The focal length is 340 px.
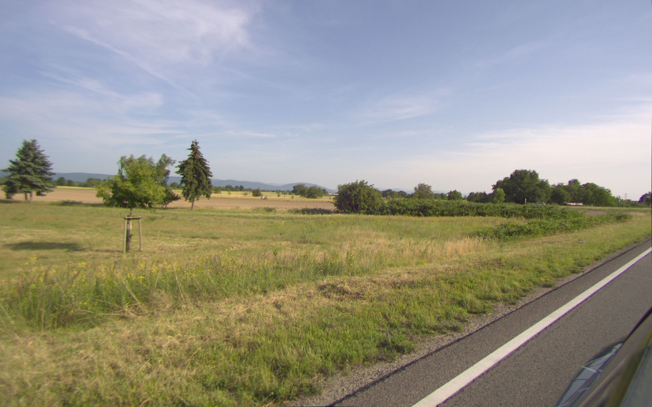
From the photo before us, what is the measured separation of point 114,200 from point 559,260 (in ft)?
48.6

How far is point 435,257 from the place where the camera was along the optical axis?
443 inches

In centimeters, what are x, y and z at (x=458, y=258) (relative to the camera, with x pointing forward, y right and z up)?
(1044, 422, -175)

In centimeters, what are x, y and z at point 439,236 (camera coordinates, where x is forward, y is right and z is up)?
(1945, 678, -205)

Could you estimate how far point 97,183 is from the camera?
12.8m

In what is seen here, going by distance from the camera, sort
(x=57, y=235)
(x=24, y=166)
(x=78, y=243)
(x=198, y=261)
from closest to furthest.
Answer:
1. (x=198, y=261)
2. (x=78, y=243)
3. (x=57, y=235)
4. (x=24, y=166)

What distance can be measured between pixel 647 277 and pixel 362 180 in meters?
34.9

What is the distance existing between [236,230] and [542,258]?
16329 mm

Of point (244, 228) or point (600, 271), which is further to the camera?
point (244, 228)

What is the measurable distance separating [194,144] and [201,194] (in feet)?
22.8

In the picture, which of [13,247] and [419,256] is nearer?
[419,256]

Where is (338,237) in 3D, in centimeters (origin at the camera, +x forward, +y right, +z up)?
(1750, 85, -190)

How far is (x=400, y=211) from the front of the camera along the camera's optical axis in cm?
3857

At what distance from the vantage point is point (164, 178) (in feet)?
158

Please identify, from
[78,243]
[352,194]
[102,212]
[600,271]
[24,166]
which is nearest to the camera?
[600,271]

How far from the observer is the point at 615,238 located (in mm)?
14269

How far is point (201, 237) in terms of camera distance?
1856cm

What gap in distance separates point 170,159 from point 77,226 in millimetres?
27534

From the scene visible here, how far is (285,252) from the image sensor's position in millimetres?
12092

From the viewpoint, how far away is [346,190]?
40.4 m

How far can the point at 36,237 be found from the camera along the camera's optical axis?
17141 mm

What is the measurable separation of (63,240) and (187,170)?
103 feet

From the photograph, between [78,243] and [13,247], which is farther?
[78,243]
